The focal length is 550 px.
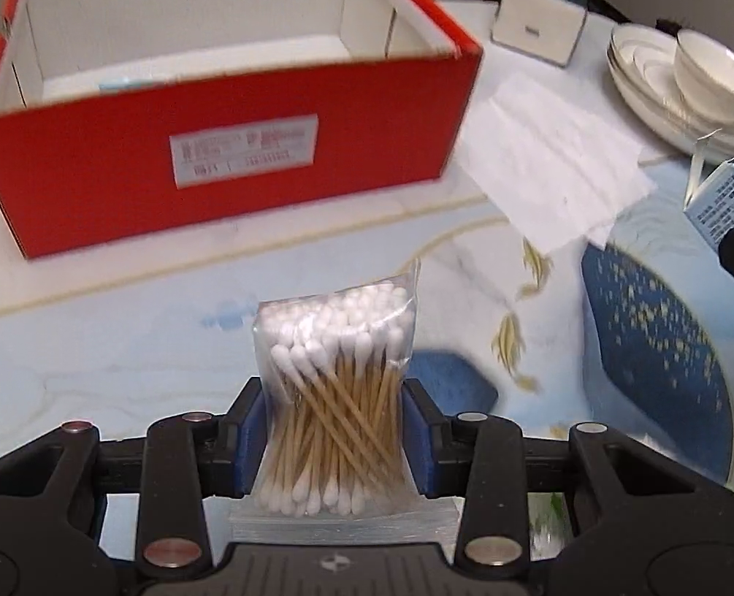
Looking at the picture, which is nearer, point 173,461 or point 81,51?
point 173,461

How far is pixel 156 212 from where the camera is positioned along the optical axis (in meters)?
0.294

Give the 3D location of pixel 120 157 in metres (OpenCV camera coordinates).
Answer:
(-0.125, -0.070, 0.250)

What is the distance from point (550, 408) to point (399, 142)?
0.590 feet

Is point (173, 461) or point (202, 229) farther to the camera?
point (202, 229)

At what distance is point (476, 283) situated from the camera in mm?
327

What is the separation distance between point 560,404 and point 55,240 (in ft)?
0.991

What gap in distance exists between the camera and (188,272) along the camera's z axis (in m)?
0.300

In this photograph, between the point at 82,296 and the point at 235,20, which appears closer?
the point at 82,296

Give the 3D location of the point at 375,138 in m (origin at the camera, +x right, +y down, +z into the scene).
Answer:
(0.006, -0.094, 0.312)

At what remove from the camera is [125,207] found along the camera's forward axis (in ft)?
0.925

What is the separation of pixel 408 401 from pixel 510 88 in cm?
40.4

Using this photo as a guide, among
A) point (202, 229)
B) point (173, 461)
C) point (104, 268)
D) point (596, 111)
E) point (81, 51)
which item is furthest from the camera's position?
point (596, 111)

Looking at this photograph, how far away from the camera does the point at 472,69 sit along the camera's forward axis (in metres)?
0.292

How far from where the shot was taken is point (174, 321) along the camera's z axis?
28.2 cm

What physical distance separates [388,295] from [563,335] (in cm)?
20.4

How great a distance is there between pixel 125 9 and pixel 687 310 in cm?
48.6

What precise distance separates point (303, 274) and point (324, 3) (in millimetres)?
275

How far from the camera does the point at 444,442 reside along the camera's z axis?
0.109 meters

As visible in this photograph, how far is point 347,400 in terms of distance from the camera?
0.141m

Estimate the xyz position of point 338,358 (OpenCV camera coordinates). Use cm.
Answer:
(-0.7, 1.6, 13.9)

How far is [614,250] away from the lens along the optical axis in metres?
0.364

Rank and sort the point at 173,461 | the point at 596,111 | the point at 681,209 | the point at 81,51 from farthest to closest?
the point at 596,111 > the point at 681,209 > the point at 81,51 > the point at 173,461
